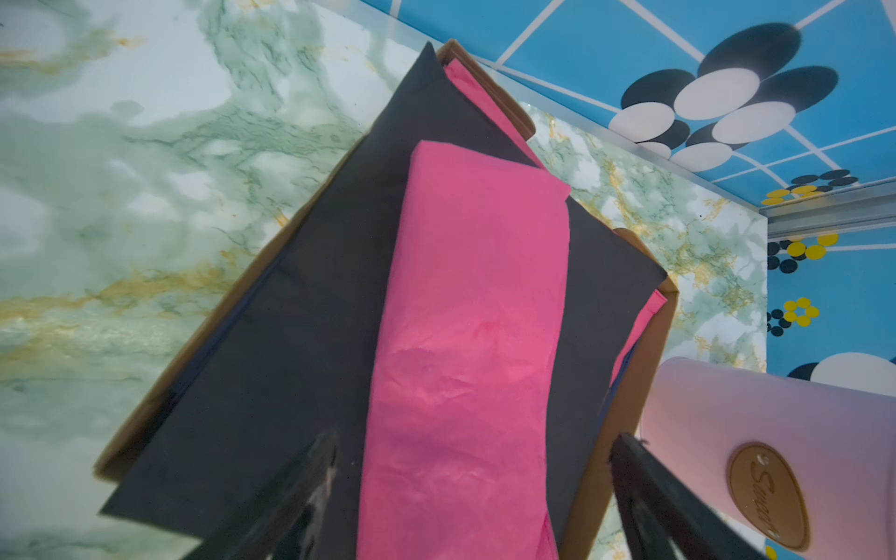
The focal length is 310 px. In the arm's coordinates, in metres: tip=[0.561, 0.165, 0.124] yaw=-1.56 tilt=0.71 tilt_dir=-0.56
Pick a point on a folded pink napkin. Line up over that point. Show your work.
Folded pink napkin: at (465, 339)
Going straight down, the gripper lands at: (426, 408)
Offset right in the image ≈ 0.017 m
Offset up in the image ≈ 0.027 m
Image right, in the arm's axes = (cos(yaw), sin(yaw)) = (cos(-1.56), sin(-1.56)) = (0.011, -1.000)
Image up, in the arm's axes = (-sin(yaw), cos(yaw)) = (1.000, 0.011)
Move = offset right * image right + offset up * image up = 0.017 * (0.011, -1.000) + 0.027 * (1.000, 0.011) = (0.027, -0.017) m
Target = tip + move = (0.561, 0.165) + (0.027, -0.017) = (0.588, 0.148) m
Distance to move = sqrt(0.027^2 + (-0.017)^2) = 0.032 m
Lined up to begin with (within 0.02 m)? 0.032 >= 0.02, so no
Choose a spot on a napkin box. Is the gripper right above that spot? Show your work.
Napkin box: at (626, 402)
Going straight down, the gripper lands at: (426, 408)
Offset right in the image ≈ 0.132 m
Offset up in the image ≈ -0.015 m
Image right, in the arm's axes = (cos(yaw), sin(yaw)) = (cos(-1.56), sin(-1.56)) = (0.011, -1.000)
Image up, in the arm's axes = (-sin(yaw), cos(yaw)) = (1.000, 0.011)
Move = offset right * image right + offset up * image up = 0.132 * (0.011, -1.000) + (-0.015) * (1.000, 0.011) = (-0.014, -0.132) m
Target = tip + move = (0.561, 0.165) + (-0.014, -0.132) = (0.547, 0.033) m
Distance to move = sqrt((-0.014)^2 + (-0.132)^2) = 0.133 m
Lined up (within 0.02 m)? 0.133 >= 0.02, so no
